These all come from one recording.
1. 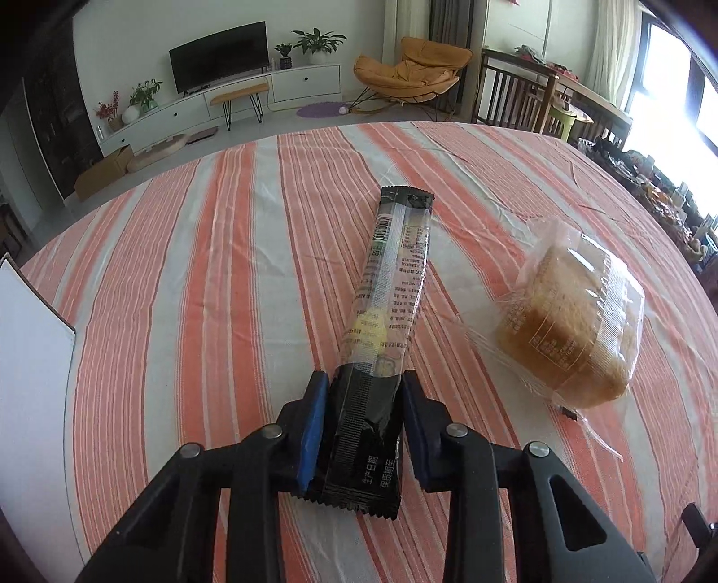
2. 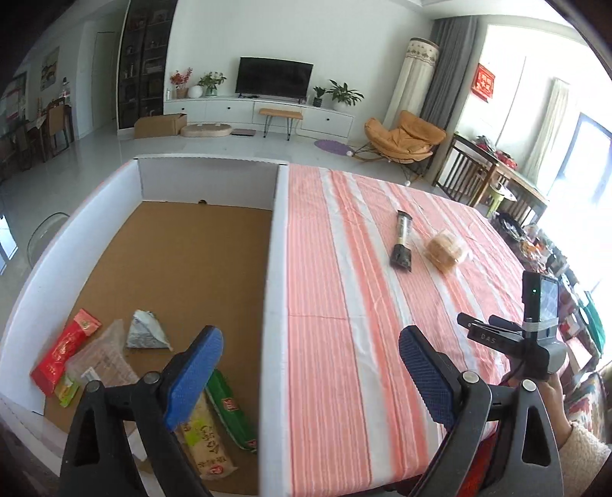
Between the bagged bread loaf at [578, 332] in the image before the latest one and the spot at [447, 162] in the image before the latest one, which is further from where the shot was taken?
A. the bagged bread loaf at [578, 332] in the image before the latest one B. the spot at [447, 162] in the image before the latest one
B. the spot at [447, 162] in the image before the latest one
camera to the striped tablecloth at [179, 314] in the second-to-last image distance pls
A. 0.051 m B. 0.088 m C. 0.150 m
C. 0.150 m
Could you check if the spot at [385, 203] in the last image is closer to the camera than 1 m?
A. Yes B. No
A. Yes
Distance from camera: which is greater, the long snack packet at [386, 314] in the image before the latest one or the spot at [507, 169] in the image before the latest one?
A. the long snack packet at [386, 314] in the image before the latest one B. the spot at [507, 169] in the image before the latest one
B. the spot at [507, 169] in the image before the latest one
